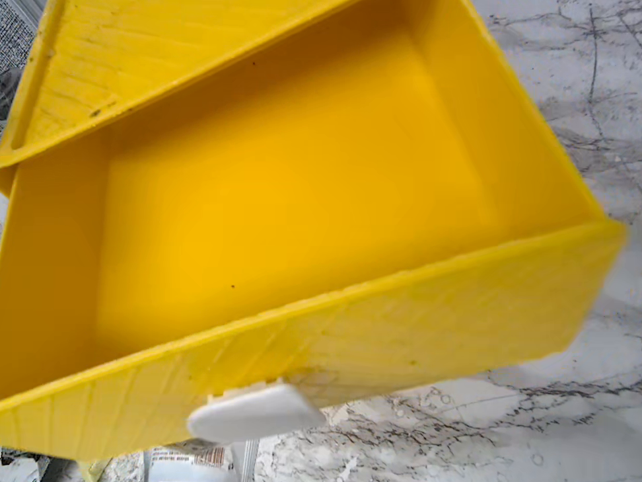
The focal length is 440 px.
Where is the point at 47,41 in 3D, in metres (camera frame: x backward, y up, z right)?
(-0.216, 0.096, -0.142)

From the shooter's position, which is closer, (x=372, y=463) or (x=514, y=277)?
(x=514, y=277)

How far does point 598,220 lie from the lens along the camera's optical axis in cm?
10.4

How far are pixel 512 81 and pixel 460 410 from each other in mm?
215

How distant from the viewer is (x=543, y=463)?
0.872 ft

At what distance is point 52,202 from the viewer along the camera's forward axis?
0.19 metres

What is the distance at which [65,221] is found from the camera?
19.2cm

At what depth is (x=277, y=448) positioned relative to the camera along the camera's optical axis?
1.006 ft

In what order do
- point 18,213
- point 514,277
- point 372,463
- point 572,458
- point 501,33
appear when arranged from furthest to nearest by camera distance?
1. point 501,33
2. point 372,463
3. point 572,458
4. point 18,213
5. point 514,277

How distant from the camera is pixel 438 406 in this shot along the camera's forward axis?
11.63 inches

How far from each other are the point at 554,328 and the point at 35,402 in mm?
145

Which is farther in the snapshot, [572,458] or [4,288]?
[572,458]

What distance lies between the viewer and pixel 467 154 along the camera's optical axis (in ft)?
0.59

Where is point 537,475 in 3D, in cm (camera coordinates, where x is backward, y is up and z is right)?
(-26.3, -12.3, 11.8)

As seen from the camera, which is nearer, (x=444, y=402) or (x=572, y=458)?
(x=572, y=458)

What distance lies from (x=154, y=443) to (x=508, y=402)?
22.0 cm

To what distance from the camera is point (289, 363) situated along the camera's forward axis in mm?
120

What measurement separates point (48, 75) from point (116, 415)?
0.16 meters

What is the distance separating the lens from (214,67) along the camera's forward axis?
0.16 metres

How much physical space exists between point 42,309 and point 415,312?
0.481 feet

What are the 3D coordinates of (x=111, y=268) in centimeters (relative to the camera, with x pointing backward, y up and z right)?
(-20.5, -1.3, -10.4)

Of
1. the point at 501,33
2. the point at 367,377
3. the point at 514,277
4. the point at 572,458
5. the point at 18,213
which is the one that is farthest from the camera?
the point at 501,33

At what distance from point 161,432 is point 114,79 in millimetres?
134
